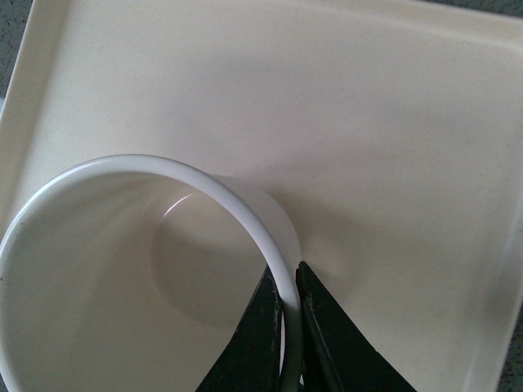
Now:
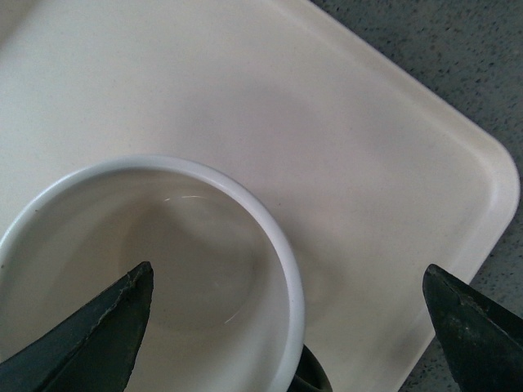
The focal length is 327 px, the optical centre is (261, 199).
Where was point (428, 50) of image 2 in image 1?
out of view
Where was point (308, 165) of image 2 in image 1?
[327, 129]
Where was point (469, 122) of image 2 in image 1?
[487, 15]
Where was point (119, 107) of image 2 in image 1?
[137, 144]
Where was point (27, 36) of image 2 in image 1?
[48, 115]
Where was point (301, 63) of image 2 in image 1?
[285, 35]
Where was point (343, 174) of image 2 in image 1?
[366, 124]
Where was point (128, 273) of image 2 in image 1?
on the gripper
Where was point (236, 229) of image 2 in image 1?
[279, 216]
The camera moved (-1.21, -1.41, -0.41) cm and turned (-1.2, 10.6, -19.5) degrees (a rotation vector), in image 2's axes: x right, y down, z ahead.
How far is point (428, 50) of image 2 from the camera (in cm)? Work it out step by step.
In image 1: out of view, so can't triangulate
Depth ≈ 19.8 cm
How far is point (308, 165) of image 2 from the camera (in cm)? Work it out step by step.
In image 1: (327, 129)
Lens distortion: small
Corrected for the turn = (327, 129) rotated by (1.2, -10.6, 19.5) degrees = (287, 139)
Shift in y = 139 − 165 = -26 px
Pixels from centre = 139 − 199 = -60 px
Depth = (focal length × move down − pixels from centre × move ahead) ÷ shift = (327 × (-1.41) − (-60) × (-0.41)) ÷ (-26) = (-461.07 − 24.6) ÷ (-26) = -485.67 ÷ (-26) = 18.7 cm
